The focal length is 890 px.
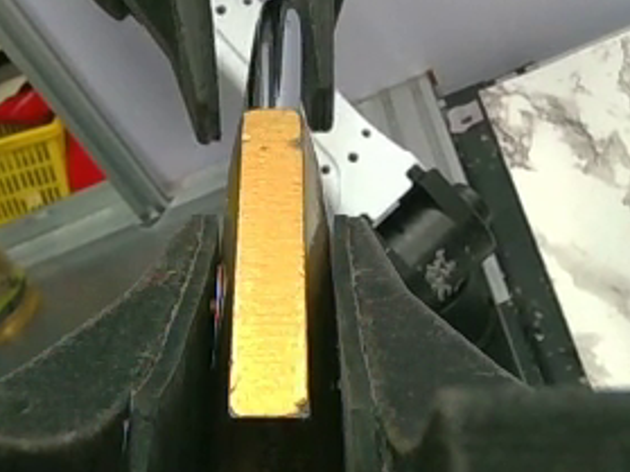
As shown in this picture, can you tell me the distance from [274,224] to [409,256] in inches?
16.65

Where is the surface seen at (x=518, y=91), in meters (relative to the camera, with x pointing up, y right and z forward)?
(0.128, 0.179, 0.774)

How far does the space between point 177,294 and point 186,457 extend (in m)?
0.020

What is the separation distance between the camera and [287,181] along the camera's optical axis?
11.8 cm

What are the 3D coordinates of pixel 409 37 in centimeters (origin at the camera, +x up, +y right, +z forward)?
(18.5, 8.8, 80.9)

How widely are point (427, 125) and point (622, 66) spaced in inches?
6.90

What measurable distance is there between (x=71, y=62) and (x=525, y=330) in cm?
44.1

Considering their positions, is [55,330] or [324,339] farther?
[55,330]

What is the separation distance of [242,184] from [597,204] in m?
0.589

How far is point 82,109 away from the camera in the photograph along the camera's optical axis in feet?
2.554

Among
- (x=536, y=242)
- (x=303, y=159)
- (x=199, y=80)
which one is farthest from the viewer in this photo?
(x=536, y=242)

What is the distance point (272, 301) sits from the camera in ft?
0.340

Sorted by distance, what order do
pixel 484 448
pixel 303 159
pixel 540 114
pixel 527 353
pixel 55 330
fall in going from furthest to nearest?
pixel 55 330
pixel 540 114
pixel 527 353
pixel 303 159
pixel 484 448

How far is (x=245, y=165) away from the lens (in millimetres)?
120

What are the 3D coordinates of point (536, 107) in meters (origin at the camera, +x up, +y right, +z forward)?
(0.111, 0.190, 0.752)

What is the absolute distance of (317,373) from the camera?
3.91 inches

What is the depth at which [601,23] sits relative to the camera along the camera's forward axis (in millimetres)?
812

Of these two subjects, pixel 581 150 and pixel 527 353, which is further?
pixel 581 150

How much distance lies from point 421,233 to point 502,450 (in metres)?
0.495

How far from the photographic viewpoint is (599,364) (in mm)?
585

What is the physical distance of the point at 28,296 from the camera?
2.748ft

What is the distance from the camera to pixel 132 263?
835 mm

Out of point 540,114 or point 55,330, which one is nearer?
point 540,114
